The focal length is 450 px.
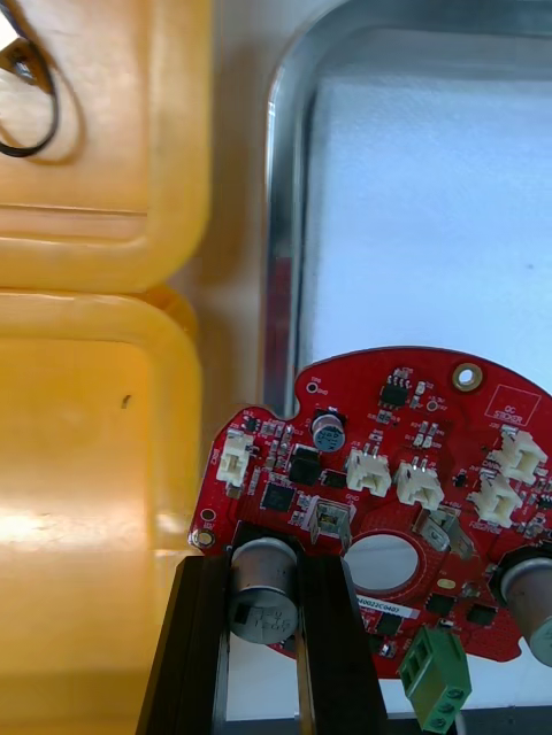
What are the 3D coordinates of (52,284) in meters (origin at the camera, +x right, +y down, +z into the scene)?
(-0.061, -0.021, 0.129)

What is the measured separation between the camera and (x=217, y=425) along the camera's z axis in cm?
22.0

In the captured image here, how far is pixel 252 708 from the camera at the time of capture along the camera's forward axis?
0.291m

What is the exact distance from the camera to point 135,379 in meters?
0.209

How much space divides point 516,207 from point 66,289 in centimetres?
18.2

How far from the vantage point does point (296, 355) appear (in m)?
0.197

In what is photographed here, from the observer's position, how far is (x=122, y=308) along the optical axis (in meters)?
0.132

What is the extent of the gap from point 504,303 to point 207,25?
0.544ft

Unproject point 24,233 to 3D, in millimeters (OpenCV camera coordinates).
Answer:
(-98, -50, 184)

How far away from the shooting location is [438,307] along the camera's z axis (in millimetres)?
203

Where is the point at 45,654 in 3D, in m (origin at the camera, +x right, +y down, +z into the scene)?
(-0.128, 0.174, 0.261)

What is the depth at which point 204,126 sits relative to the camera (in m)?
0.118

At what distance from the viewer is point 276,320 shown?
0.597ft

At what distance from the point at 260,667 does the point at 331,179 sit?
285 millimetres

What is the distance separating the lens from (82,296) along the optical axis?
0.428 feet

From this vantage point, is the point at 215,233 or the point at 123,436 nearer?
the point at 215,233

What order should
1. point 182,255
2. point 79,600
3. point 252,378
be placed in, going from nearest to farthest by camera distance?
point 182,255 → point 252,378 → point 79,600

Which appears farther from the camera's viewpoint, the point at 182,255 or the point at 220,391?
the point at 220,391

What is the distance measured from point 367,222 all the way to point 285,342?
6.2 cm

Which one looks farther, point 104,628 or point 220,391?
point 104,628

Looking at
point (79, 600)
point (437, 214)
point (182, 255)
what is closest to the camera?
point (182, 255)

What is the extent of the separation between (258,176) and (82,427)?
0.140m

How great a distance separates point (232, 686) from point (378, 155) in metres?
0.315
